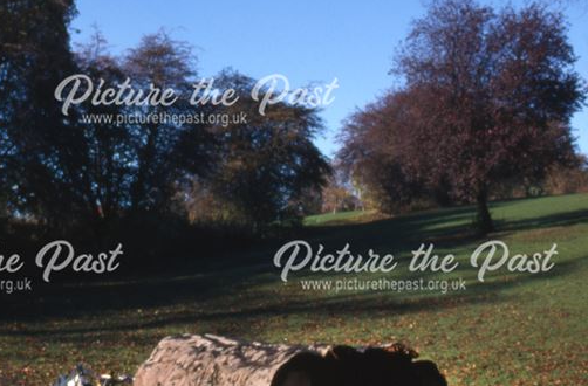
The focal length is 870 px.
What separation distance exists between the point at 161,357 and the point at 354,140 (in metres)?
49.1

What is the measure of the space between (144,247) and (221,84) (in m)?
15.2

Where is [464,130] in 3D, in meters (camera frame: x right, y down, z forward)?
(6.43, -2.34, 34.45)

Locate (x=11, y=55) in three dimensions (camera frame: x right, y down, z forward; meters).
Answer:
(-9.95, -4.86, 30.26)

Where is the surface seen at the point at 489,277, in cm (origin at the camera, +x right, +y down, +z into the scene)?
(533, 237, 2458)

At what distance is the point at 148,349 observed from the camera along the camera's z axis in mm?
15921

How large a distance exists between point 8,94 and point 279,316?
1646cm

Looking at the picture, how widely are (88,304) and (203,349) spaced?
18.8 meters

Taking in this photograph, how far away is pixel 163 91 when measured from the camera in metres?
39.7

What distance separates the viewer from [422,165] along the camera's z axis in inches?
1436

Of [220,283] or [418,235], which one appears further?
[418,235]

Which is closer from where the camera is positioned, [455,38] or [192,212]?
[455,38]

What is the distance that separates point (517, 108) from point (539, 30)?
3.38m

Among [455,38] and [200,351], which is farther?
[455,38]

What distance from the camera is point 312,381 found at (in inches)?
221

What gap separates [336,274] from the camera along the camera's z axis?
30.5 meters

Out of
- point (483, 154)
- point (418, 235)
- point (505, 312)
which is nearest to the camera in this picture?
point (505, 312)

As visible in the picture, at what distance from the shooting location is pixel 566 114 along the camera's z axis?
36108 mm

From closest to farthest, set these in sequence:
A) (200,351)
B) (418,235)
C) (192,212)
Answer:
(200,351) → (418,235) → (192,212)

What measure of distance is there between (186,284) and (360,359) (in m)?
24.1

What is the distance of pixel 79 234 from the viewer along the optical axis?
3578 centimetres

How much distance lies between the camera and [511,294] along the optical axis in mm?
21034

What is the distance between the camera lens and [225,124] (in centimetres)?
4928
